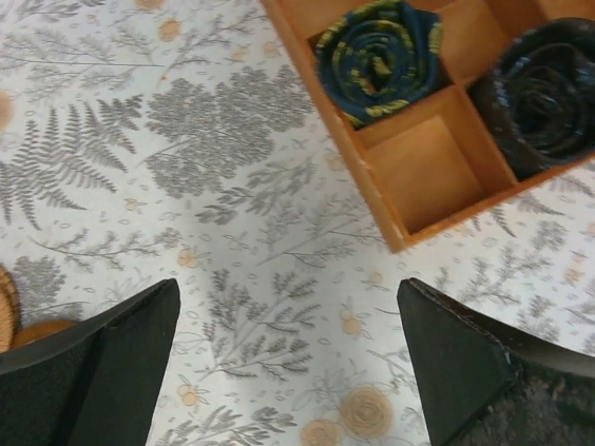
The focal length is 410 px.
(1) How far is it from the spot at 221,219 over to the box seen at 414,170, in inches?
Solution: 6.4 inches
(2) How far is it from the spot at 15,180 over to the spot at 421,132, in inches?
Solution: 13.7 inches
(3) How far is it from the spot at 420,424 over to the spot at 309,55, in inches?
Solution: 11.3 inches
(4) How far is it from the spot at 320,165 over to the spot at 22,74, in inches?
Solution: 11.1 inches
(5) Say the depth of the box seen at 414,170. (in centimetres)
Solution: 33.5 centimetres
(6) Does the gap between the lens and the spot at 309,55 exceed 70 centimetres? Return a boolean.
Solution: False
